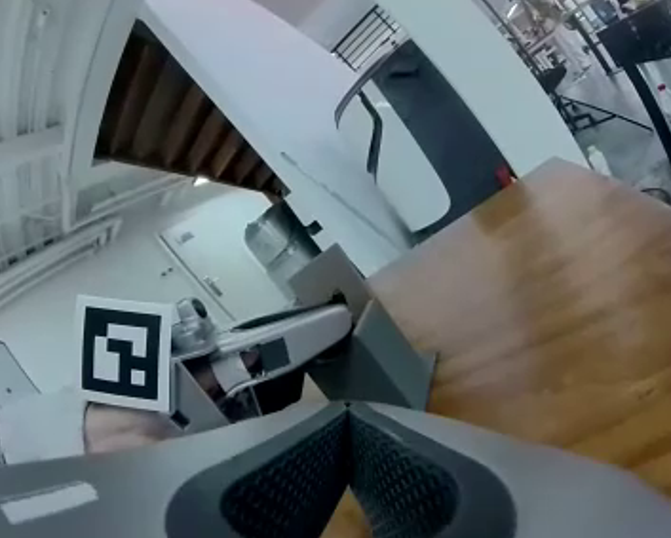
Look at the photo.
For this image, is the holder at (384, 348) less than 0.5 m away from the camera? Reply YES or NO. YES
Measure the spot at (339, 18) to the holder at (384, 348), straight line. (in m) That's roughly 6.77 m.
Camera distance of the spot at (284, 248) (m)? The camera is 2.56 m from the spot at (284, 248).
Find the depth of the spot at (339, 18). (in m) Roughly 4.66 m from the viewpoint.
